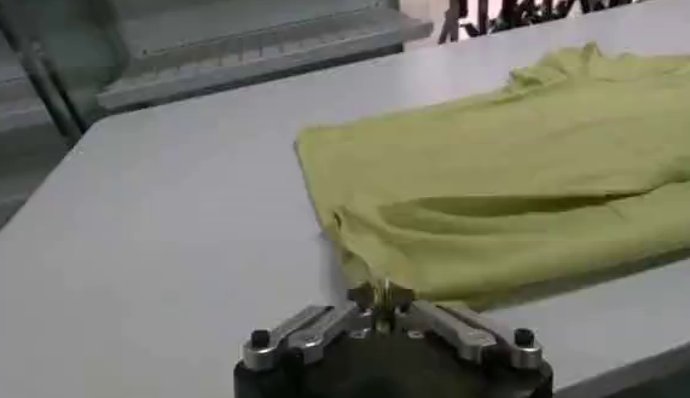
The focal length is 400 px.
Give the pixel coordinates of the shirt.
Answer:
(534,176)

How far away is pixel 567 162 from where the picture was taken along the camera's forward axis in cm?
32.7

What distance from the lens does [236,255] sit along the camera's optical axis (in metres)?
0.298

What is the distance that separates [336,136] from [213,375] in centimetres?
28.0

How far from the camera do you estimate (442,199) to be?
284 mm

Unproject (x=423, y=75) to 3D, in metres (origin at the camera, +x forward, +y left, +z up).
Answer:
(0.567, -0.113, 0.177)

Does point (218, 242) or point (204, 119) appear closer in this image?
point (218, 242)

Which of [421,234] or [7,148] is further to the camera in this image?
[7,148]

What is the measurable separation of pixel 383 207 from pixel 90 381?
20.7 cm

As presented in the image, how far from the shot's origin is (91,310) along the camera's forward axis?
10.86 inches

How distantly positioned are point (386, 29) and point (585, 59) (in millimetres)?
695

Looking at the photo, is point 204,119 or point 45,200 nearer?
point 45,200

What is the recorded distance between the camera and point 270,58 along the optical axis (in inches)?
41.64

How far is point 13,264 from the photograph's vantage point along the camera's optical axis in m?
0.338

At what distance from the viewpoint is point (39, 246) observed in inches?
13.97

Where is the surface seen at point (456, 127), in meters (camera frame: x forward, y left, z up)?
(0.417, -0.117, 0.075)

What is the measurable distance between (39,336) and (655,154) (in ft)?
1.548

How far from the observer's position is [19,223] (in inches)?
15.55
